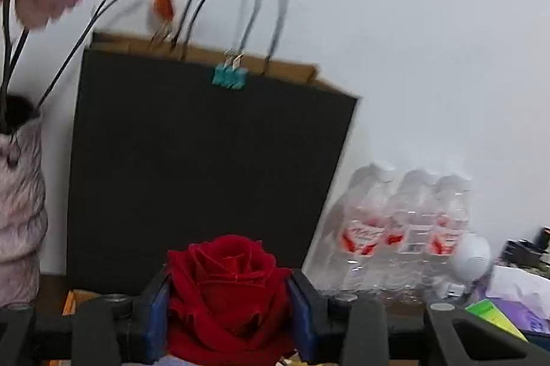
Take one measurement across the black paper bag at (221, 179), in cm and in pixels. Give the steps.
Real size ≈ 25.3 cm
Edge pixels: (70, 158), (328, 194)
Size in the image = √((328 - 70)² + (194 - 158)²) = 260 px
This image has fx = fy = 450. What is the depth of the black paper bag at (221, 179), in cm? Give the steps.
Distance = focal length · real size / size in the image = 450 · 25.3 / 260 = 43.8 cm
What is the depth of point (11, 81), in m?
0.46
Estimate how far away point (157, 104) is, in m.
0.39
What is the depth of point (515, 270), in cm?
58.5
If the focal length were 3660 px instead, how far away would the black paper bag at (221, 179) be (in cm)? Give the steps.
Distance = focal length · real size / size in the image = 3660 · 25.3 / 260 = 356.1 cm
